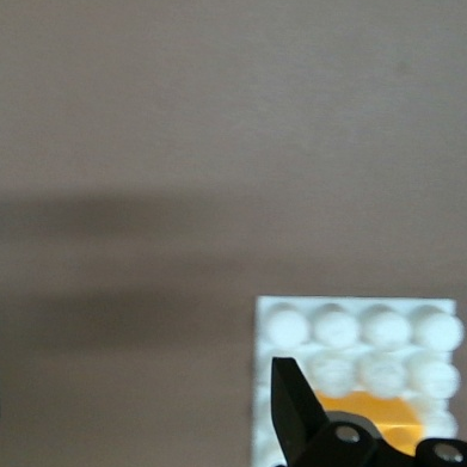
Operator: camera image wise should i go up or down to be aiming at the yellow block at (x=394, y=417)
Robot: down
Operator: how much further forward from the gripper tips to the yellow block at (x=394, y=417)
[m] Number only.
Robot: 0.117
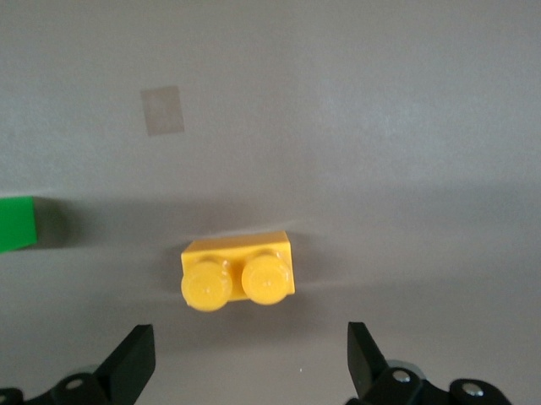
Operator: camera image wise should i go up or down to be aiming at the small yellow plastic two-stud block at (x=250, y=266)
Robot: up
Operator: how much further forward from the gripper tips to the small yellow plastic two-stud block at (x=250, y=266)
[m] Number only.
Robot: 0.015
